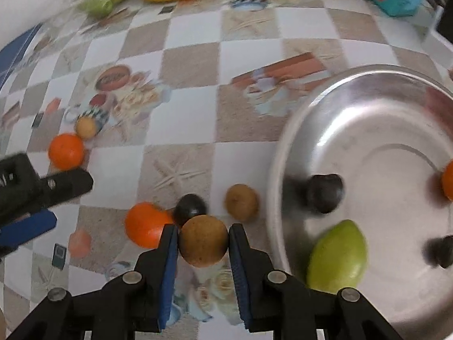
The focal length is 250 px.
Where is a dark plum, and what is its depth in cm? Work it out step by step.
Position in the image: (190, 207)
Opposite edges: (172, 216), (204, 200)
Span in pixels = √((204 − 172)² + (216 − 200)²) = 36 px
Real span ≈ 2.6 cm
Distance from the camera = focal length × real span / span in pixels = 250 × 2.6 / 36 = 18.1 cm
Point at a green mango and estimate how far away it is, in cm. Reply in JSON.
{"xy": [338, 260], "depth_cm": 12.2}
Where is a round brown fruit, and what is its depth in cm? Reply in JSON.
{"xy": [204, 240], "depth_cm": 11.2}
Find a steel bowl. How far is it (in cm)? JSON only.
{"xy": [286, 137], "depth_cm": 16.0}
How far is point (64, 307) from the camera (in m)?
0.061
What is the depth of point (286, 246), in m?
0.141
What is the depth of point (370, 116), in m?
0.174
